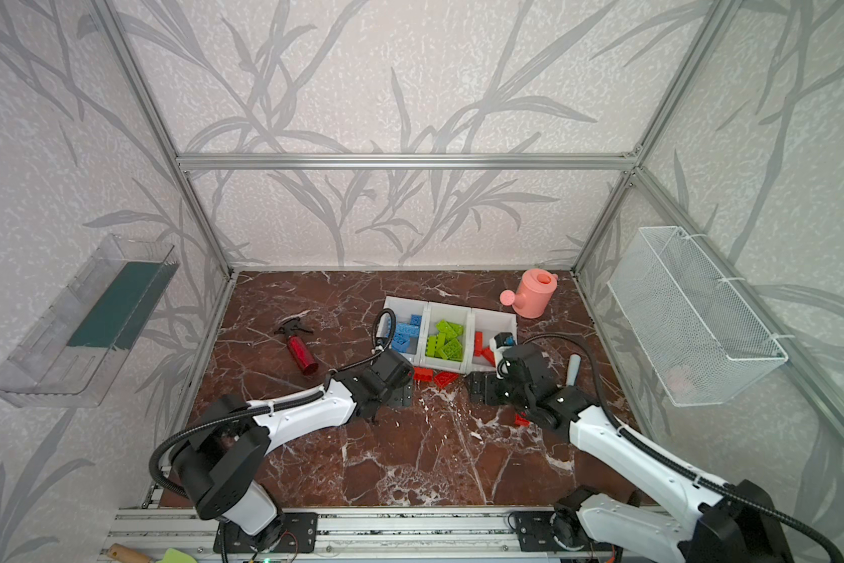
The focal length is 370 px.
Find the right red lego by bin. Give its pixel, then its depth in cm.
(442, 379), 95.3 cm
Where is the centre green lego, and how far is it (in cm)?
(453, 350), 98.2 cm
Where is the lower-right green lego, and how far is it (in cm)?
(441, 352), 96.8 cm
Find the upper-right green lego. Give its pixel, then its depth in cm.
(444, 326), 105.8 cm
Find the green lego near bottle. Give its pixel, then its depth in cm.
(432, 341), 101.3 cm
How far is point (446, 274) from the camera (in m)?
1.220
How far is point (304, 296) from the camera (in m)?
1.168
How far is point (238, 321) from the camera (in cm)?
110.0
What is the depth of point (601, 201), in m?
1.086
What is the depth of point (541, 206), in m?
1.101
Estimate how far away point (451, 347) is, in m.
0.982
